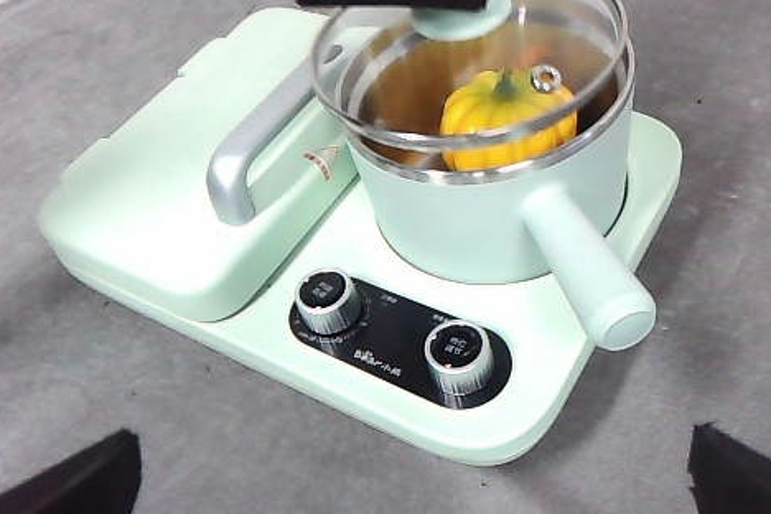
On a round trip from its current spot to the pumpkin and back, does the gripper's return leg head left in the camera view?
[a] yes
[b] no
[a]
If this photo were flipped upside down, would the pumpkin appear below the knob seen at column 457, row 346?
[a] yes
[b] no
[a]
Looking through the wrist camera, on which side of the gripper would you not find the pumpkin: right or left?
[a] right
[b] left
[b]
